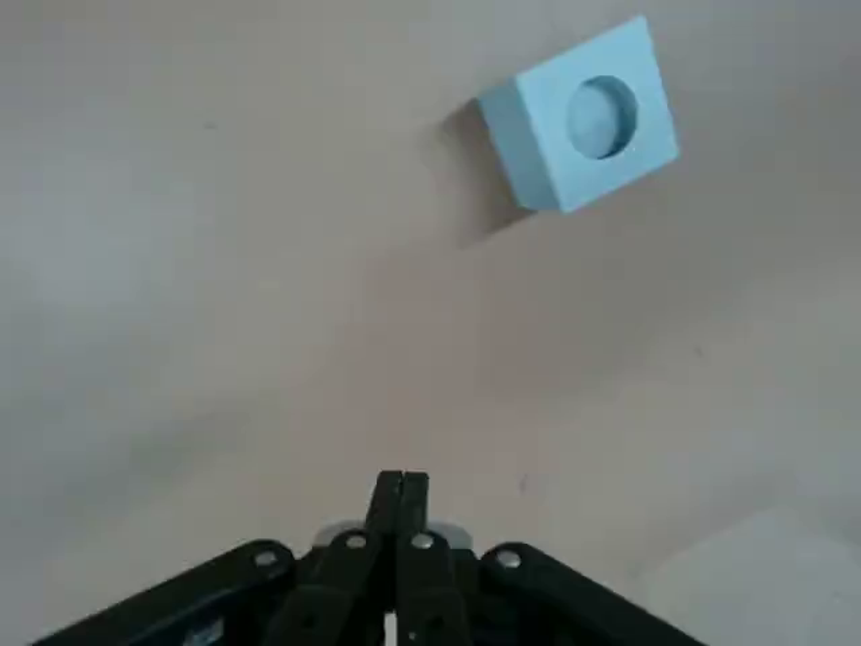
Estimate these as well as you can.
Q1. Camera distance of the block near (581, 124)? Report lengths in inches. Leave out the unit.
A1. 13.2

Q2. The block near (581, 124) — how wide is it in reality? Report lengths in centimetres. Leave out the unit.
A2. 11.4

